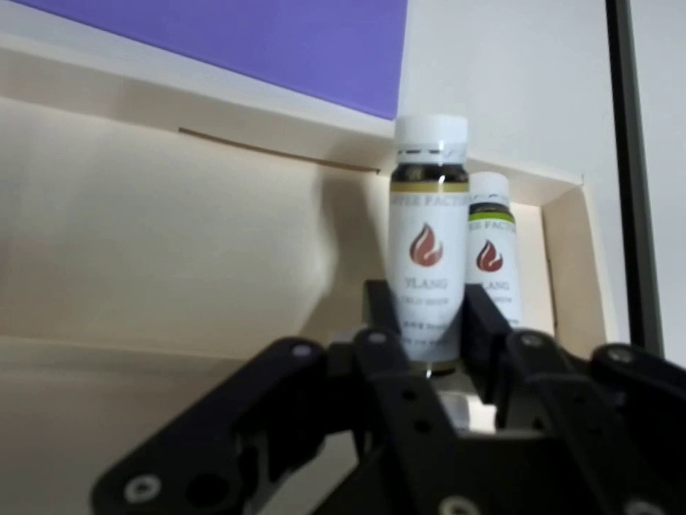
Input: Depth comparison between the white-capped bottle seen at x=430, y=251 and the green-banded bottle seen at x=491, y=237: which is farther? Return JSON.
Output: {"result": "green-banded bottle"}
